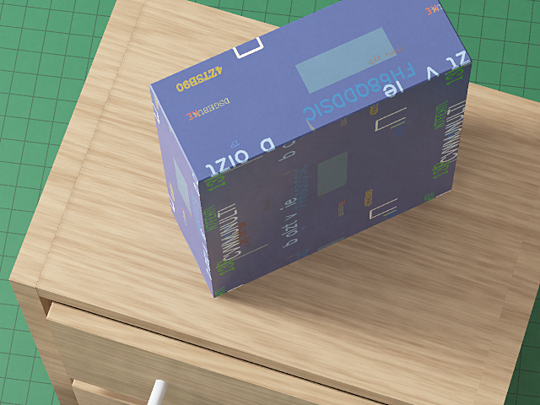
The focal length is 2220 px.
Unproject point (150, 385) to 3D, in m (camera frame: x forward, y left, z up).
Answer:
(1.429, 0.077, -0.118)

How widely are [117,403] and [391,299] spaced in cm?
25.7

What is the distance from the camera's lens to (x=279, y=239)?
1.298 m

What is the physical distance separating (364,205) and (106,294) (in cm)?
16.7

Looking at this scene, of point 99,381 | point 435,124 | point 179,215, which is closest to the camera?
point 435,124

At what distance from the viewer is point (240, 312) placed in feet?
4.391

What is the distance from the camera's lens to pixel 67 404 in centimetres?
161.4

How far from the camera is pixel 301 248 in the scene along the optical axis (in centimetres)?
133.1

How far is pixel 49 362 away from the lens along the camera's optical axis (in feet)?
4.958

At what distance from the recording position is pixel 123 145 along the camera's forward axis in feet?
4.520

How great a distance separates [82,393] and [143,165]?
0.214 metres

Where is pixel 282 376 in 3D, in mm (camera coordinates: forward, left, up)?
(1344, -7, -106)

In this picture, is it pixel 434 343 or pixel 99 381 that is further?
pixel 99 381

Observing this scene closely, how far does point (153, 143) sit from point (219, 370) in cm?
14.9

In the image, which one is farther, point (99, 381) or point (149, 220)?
point (99, 381)

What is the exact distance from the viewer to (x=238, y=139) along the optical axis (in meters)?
1.165

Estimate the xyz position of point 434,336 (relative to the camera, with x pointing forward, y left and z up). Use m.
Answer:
(1.331, -0.099, -0.080)

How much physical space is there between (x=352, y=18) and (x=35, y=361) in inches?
22.44

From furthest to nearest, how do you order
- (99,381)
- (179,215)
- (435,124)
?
(99,381)
(179,215)
(435,124)

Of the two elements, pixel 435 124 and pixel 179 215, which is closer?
pixel 435 124

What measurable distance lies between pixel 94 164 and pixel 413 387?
9.53 inches

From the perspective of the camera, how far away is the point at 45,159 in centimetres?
172.3

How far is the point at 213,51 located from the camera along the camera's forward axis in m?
1.399
